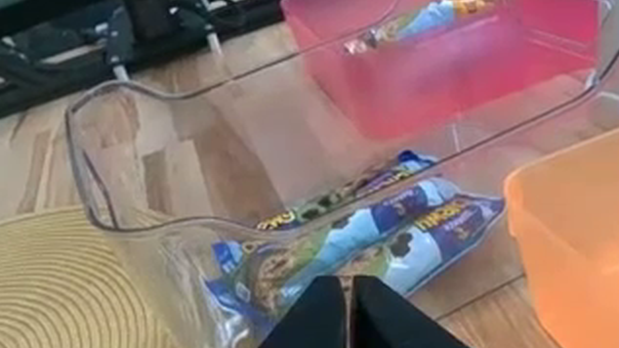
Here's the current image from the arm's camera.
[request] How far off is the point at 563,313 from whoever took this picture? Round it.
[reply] 25 centimeters.
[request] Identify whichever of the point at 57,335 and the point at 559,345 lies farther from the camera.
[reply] The point at 57,335.
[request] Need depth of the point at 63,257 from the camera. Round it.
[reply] 42 centimeters.
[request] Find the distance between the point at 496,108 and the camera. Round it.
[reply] 45 centimeters.
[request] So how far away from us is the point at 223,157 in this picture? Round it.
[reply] 48 centimeters.
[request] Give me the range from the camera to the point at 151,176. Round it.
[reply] 49 centimeters.
